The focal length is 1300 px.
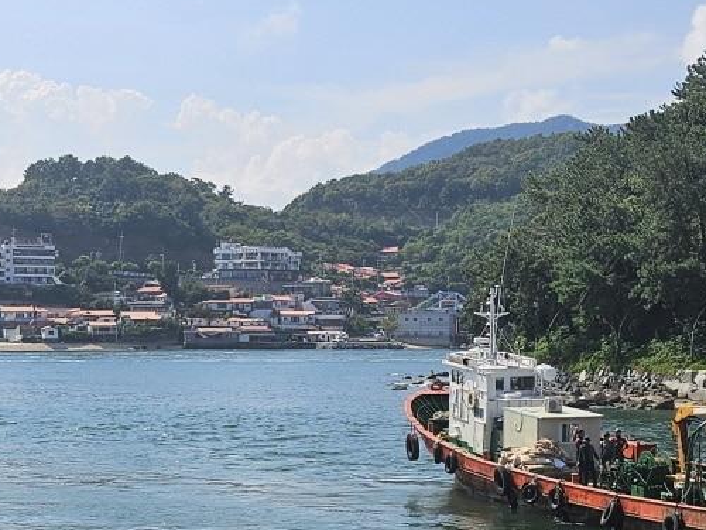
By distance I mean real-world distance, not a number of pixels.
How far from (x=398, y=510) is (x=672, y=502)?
23.6 feet

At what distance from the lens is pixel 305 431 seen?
52.2m

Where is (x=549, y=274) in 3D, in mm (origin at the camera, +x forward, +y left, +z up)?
(79818, -12005, -649)

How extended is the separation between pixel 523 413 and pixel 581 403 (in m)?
37.1

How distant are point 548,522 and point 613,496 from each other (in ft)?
7.76

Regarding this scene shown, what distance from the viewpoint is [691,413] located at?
2726 cm

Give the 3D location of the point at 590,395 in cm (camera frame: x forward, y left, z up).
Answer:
(6763, -1234, -677)

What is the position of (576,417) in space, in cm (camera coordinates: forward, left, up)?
(3094, -532, -364)

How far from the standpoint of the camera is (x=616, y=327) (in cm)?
7353

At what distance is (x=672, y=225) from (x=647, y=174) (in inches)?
119

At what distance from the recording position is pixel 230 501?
32348 millimetres

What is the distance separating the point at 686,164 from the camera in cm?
6712

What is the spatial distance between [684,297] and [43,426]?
32.6 m

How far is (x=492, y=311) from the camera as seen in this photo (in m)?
34.7

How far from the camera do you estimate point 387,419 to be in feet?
193

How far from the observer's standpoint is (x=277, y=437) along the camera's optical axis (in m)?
49.6

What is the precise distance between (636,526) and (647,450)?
11.3 ft

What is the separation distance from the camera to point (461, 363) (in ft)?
116
